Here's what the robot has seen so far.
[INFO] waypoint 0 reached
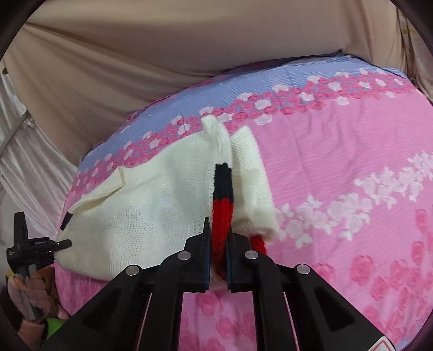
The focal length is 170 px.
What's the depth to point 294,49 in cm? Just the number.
34.6
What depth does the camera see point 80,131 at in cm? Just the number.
59.8
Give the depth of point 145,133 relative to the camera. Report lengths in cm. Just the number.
47.4
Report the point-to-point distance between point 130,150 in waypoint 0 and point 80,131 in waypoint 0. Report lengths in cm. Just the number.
47.1
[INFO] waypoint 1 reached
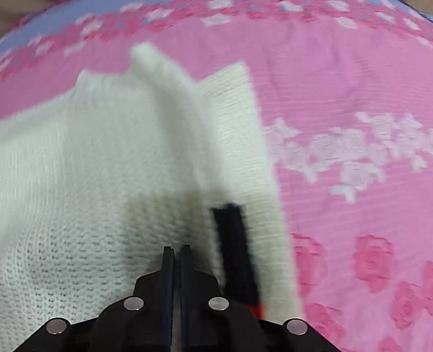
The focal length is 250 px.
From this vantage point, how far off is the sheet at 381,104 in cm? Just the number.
19.3
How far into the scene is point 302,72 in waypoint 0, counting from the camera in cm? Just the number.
34.4
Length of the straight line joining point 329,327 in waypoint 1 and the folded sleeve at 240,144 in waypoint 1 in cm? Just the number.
11.9
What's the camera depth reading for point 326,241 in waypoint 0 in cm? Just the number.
16.0
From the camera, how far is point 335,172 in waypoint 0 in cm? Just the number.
19.8
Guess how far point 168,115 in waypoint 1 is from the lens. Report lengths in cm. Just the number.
14.7
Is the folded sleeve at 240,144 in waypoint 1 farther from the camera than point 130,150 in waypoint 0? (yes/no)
no
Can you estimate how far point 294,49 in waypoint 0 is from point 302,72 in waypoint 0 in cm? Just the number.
9.8
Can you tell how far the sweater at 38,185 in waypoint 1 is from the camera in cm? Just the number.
13.7
